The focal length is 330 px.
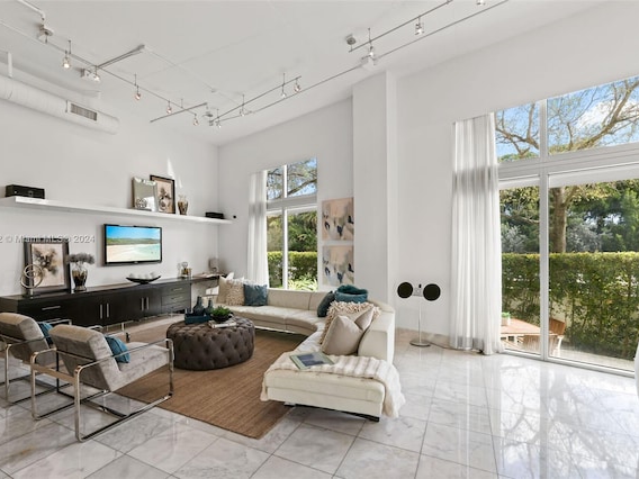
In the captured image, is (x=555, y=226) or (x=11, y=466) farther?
(x=555, y=226)

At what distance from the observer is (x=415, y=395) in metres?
3.46

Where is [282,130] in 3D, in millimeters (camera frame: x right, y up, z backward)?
(-807, 2368, -7246)

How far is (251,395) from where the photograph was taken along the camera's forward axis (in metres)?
3.38

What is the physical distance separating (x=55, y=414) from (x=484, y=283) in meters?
5.20

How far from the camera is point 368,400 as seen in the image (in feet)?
8.84

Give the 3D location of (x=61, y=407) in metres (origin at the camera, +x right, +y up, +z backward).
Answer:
(-2.46, -1.60, -3.10)

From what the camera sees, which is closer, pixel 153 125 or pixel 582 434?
pixel 582 434

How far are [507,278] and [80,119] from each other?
7137 millimetres

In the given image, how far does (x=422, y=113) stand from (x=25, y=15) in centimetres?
533

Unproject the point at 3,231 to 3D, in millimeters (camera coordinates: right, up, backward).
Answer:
(-4628, 123, -4750)

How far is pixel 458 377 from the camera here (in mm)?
3948

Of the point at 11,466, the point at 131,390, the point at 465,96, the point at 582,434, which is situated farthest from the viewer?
the point at 465,96

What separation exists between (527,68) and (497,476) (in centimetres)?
485

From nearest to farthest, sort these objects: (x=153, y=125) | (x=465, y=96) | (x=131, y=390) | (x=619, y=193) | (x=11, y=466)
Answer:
(x=11, y=466)
(x=131, y=390)
(x=619, y=193)
(x=465, y=96)
(x=153, y=125)

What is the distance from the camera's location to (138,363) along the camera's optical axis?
3082 millimetres

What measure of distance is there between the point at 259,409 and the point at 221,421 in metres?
0.36

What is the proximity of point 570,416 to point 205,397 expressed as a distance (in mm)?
3419

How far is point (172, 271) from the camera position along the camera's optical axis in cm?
730

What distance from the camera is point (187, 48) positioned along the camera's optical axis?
441cm

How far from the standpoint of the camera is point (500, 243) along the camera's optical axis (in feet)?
15.7

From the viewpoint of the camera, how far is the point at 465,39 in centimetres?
474

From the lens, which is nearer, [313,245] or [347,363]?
[347,363]
